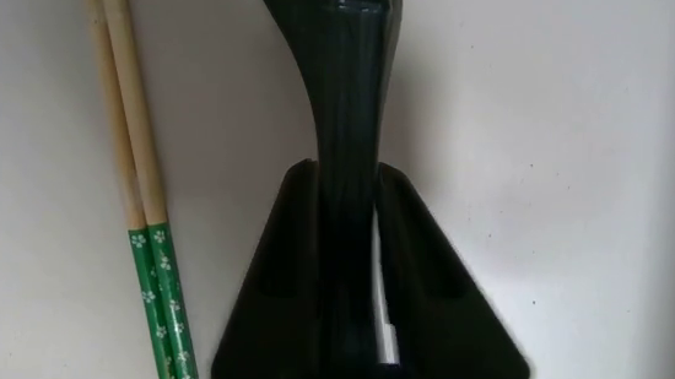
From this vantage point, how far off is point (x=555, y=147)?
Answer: 16.4 centimetres
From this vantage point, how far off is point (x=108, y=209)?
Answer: 15.1 centimetres
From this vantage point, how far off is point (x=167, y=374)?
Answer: 15.5 centimetres
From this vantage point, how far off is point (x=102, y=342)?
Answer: 15.9 centimetres
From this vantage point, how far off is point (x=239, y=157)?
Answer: 15.3 centimetres
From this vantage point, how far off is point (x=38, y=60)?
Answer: 14.0 centimetres
